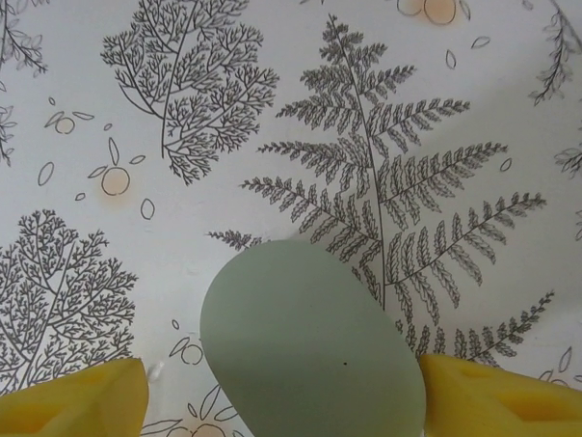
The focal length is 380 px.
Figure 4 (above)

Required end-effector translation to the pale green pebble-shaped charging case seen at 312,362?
0.7 cm right, 1.1 cm up and 0.7 cm back.
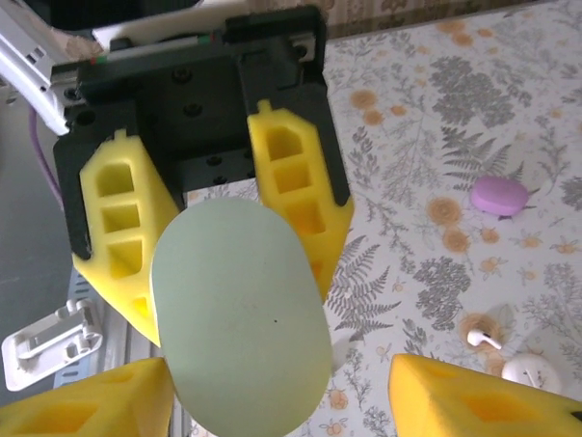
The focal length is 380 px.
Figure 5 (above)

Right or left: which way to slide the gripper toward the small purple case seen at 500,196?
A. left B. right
B. right
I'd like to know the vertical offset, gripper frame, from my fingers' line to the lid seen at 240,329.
1.3 cm up.
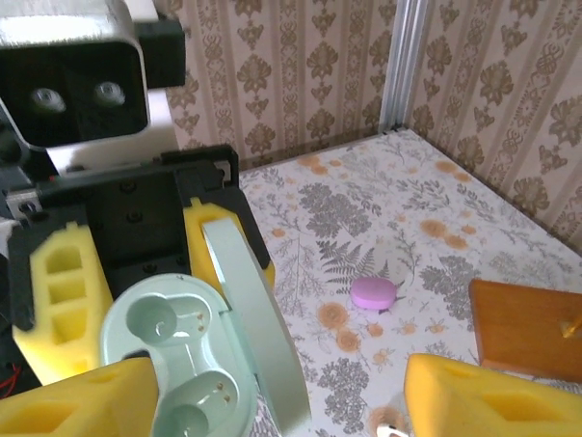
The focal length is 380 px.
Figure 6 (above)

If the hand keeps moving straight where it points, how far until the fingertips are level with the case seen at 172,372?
1.1 cm.
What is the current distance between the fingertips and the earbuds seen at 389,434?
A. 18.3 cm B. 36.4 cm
B. 36.4 cm
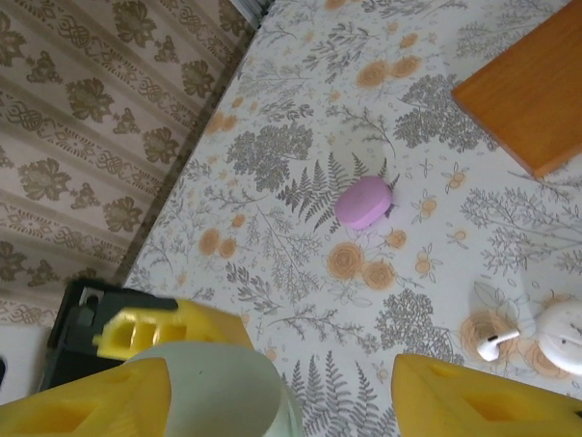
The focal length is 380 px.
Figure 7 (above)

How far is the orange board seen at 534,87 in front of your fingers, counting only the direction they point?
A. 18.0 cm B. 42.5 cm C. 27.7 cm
C. 27.7 cm
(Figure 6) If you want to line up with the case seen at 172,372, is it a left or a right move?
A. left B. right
A. left
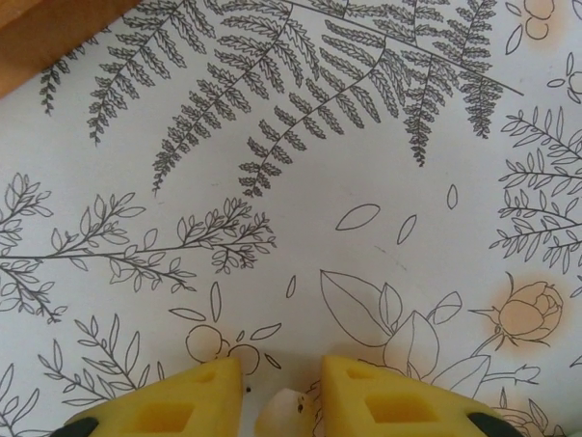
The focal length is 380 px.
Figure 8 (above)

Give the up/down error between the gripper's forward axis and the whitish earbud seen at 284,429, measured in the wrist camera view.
1.4 cm down.
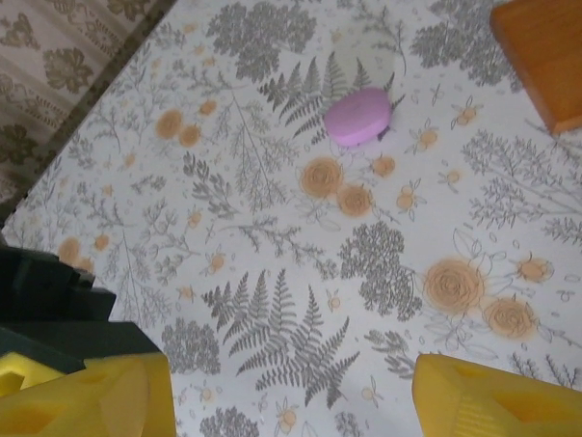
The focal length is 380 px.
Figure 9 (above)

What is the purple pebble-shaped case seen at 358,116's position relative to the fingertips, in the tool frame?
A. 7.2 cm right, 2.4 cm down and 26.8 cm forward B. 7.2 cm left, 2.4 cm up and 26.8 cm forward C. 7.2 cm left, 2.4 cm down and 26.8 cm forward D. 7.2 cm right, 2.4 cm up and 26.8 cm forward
D. 7.2 cm right, 2.4 cm up and 26.8 cm forward
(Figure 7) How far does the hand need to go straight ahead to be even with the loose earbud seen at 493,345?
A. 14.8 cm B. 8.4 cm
A. 14.8 cm
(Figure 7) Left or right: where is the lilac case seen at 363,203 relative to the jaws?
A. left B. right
B. right
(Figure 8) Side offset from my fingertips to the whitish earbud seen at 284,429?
0.1 cm right.
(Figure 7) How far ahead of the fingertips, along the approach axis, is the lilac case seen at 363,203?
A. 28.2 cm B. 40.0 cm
A. 28.2 cm
